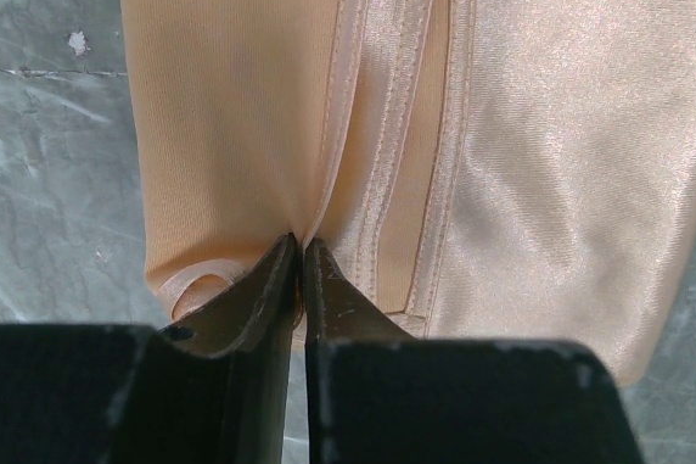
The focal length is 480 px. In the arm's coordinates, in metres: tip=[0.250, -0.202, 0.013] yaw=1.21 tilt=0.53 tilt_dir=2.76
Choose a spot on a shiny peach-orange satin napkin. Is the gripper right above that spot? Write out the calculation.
Shiny peach-orange satin napkin: pixel (456, 88)
Where the gripper would land: (301, 248)
Gap right in the image: about 0.043 m
Gap up in the image: about 0.049 m
Image right, in the arm's axes = (cos(yaw), sin(yaw)) = (cos(1.21), sin(1.21)) = (0.353, 0.936)
Image up, in the arm's axes = (-sin(yaw), cos(yaw)) = (-0.936, 0.353)
Move = gap right * image right + gap up * image up = 0.043 * (0.353, 0.936) + 0.049 * (-0.936, 0.353) = (-0.031, 0.058) m
Target = tip + move = (0.250, -0.202) + (-0.031, 0.058) = (0.219, -0.144) m
Length of the move = sqrt((-0.031)^2 + 0.058^2) = 0.066 m
Lined up (within 0.02 m)? 0.066 >= 0.02, so no
